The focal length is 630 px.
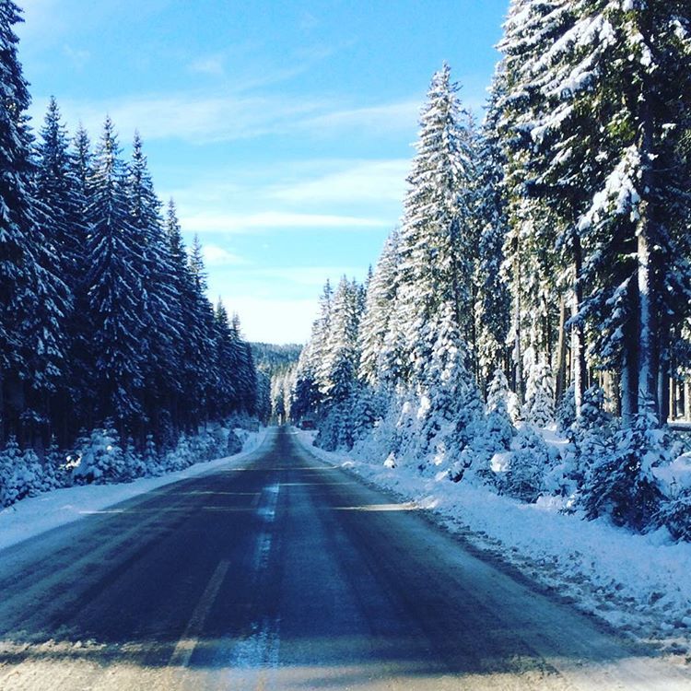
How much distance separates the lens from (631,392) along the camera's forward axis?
55.7ft

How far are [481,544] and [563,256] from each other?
15.4 m

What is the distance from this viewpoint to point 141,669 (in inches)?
194

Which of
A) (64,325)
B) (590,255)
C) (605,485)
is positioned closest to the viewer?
(605,485)

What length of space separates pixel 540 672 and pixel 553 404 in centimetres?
3088

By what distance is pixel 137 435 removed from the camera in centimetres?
3762

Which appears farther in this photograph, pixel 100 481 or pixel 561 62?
pixel 100 481

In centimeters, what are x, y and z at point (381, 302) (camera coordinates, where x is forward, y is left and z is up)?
(5800, -333, 392)

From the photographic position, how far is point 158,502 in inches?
660

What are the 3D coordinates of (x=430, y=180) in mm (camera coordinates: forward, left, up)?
(35094, -4717, 9153)

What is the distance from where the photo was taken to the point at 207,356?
55.8 m

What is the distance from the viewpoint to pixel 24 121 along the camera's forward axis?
82.4 feet

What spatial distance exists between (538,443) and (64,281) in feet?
69.6

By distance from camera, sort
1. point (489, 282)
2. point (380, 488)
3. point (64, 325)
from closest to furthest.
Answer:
1. point (380, 488)
2. point (64, 325)
3. point (489, 282)

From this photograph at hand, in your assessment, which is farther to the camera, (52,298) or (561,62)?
(52,298)

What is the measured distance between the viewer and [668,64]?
44.0 feet

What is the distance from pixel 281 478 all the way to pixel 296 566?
55.4 ft

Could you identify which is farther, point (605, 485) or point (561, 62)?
point (561, 62)

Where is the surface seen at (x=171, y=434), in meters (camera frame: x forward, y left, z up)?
(46.12, 12.63, -6.47)

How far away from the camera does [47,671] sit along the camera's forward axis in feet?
16.2

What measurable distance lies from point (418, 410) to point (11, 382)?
16.8 metres

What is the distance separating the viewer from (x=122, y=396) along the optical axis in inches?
1133

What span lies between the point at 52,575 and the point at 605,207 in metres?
12.5
